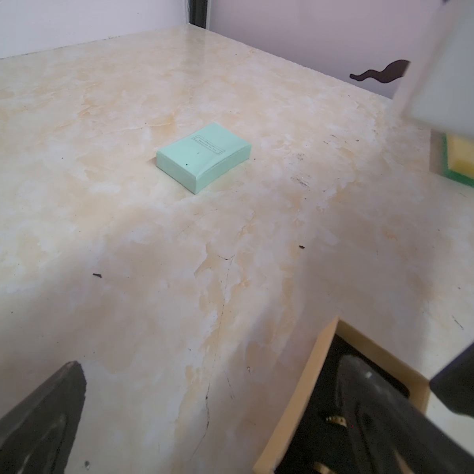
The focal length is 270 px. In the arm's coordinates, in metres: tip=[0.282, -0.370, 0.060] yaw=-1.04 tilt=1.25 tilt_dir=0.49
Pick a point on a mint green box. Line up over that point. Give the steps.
Mint green box: at (206, 153)
Going straight down, the gripper lands at: (198, 411)
Gap right in the picture ≈ 0.001 m
Gap up in the picture ≈ 0.184 m
Picture right, in the arm's axes = (cos(yaw), sin(yaw)) = (cos(-1.04), sin(-1.04)) = (0.506, -0.862)
Picture up, in the arm's axes = (-sin(yaw), cos(yaw)) = (0.862, 0.506)
Move = gap right × picture right + gap up × picture up = 0.001 × (0.506, -0.862) + 0.184 × (0.862, 0.506) = (0.159, 0.092) m
New position = tip + move = (0.282, -0.370) + (0.159, 0.092) = (0.441, -0.278) m
Length of the move = √(0.159² + 0.092²) = 0.184 m
Lined up before moving (within 0.02 m)? 0.184 ≥ 0.02, so no
